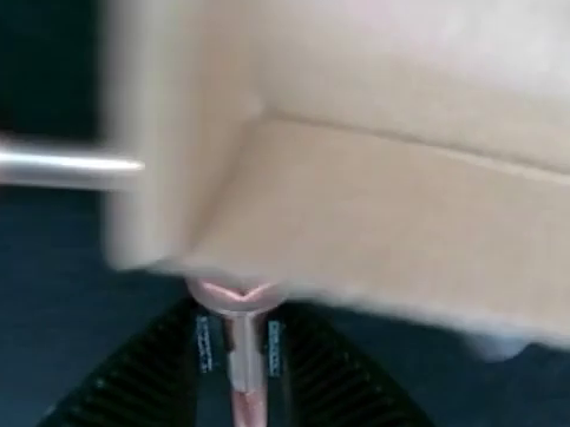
depth from camera for the copper bolt seen at (240, 370) approximately 151 millimetres
Is the spot at (56, 80) more distant from the camera than 43 millimetres? True or false? true
Depth of the spot at (187, 343) from the viewer? approximately 130 millimetres
